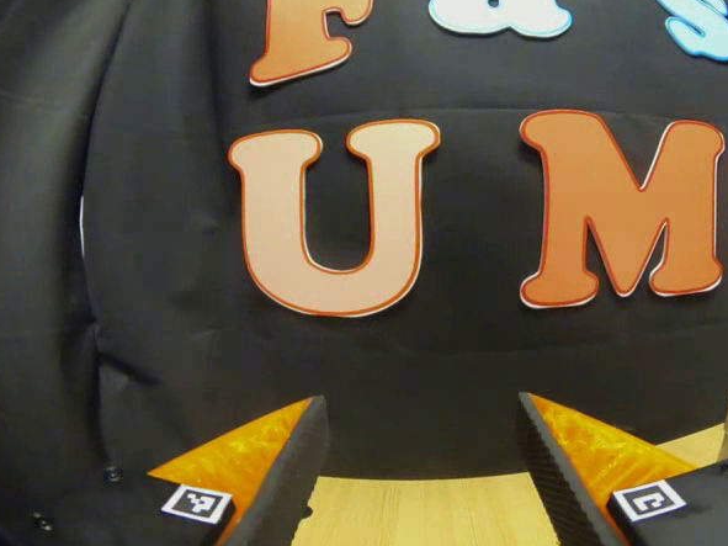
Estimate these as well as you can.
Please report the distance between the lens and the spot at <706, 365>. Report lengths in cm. The depth of the spot at <706, 365> is 46.6 cm.
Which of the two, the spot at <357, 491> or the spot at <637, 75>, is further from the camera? Out of the spot at <357, 491> and the spot at <637, 75>, the one further from the camera is the spot at <357, 491>.
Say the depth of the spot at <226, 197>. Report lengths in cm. The distance between the lens and the spot at <226, 197> is 56.2 cm.
